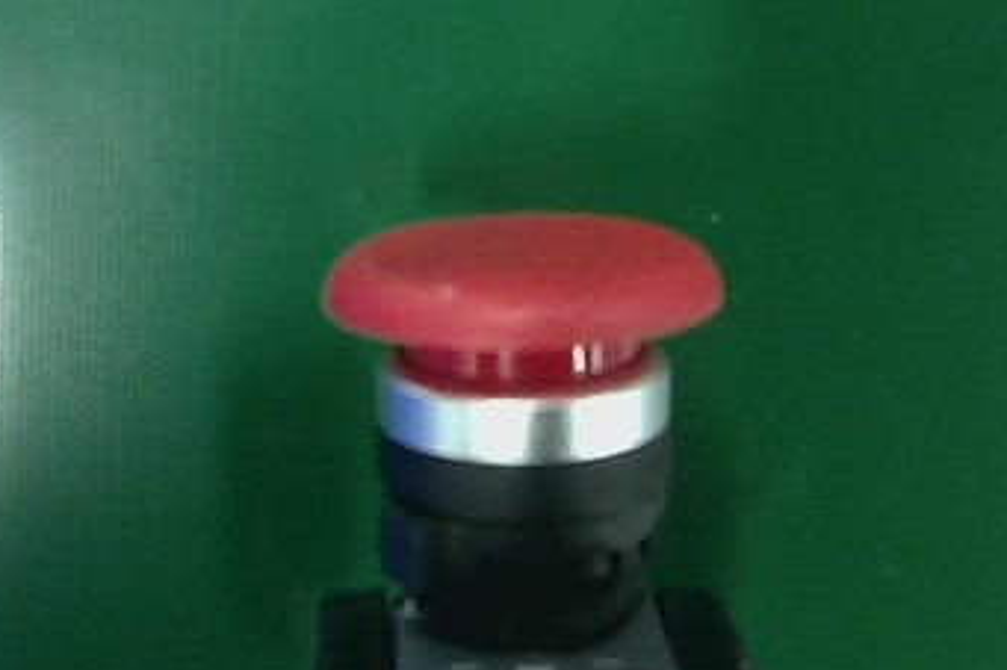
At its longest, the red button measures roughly 4.1 cm.
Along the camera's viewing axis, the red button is 13.4 cm out.
